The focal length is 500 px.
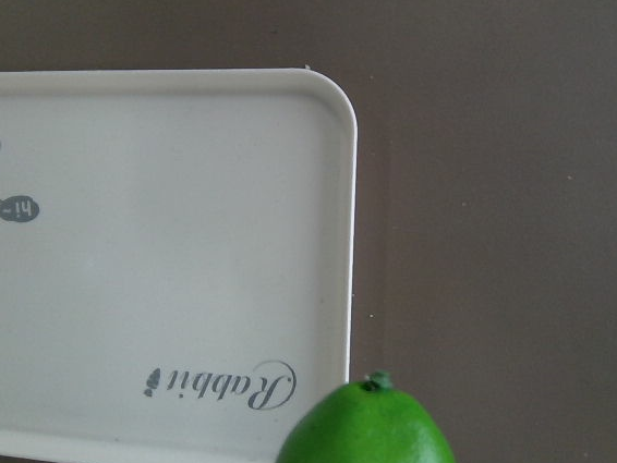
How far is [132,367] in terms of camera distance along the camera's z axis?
292 mm

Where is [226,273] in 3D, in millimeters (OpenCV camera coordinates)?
(-46, 24, 284)

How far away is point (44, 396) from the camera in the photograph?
301 millimetres

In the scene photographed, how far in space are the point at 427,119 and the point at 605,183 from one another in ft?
0.312

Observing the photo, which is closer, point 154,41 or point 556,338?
point 556,338

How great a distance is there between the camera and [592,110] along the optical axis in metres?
0.254

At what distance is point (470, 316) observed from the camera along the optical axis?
0.866 ft

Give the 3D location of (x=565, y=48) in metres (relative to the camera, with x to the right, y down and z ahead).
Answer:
(0.133, -0.095, 0.257)

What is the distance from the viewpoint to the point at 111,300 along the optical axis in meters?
0.295

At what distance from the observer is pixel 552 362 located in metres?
0.257

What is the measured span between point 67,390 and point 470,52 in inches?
11.70

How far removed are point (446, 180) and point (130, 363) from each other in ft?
0.674

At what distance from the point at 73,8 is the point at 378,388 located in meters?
0.289

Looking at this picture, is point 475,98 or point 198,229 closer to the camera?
point 475,98

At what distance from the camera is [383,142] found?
272 millimetres

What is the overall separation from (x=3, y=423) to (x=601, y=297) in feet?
1.131

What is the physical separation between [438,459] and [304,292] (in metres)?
0.157

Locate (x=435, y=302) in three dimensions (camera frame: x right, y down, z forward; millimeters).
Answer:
(67, 38, 267)

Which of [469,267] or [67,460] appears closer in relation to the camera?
[469,267]

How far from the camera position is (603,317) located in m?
0.253

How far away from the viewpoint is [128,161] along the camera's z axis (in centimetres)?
29.4
